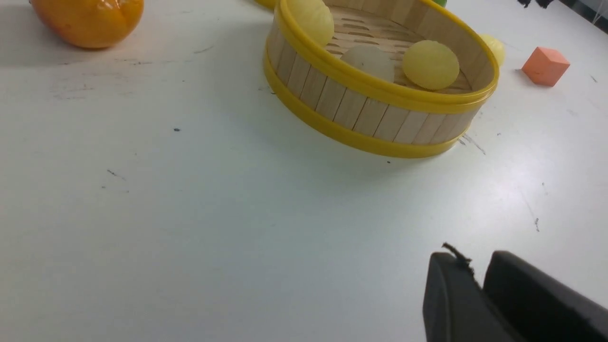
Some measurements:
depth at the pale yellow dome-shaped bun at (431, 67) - 0.407 meters.
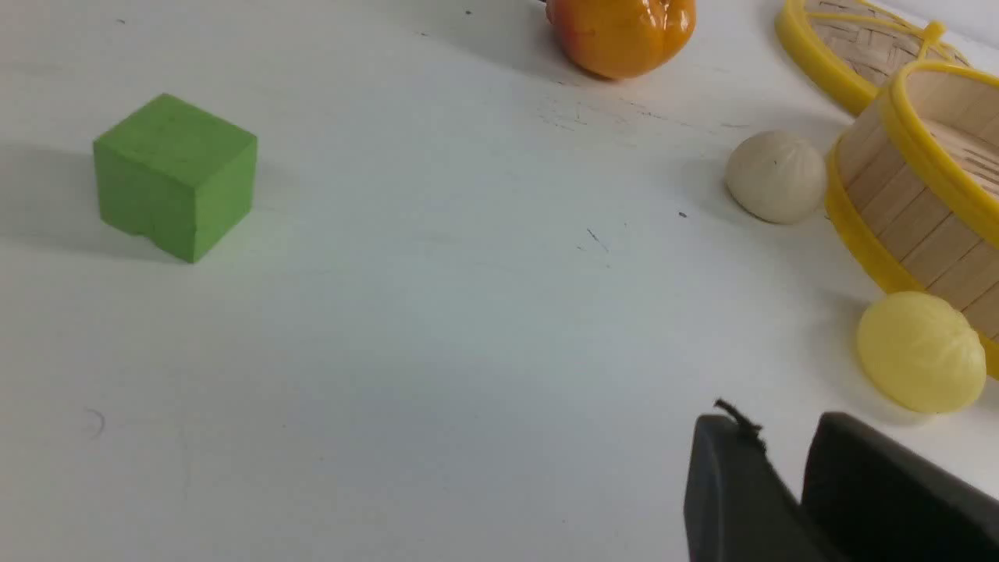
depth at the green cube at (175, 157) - 0.219 meters.
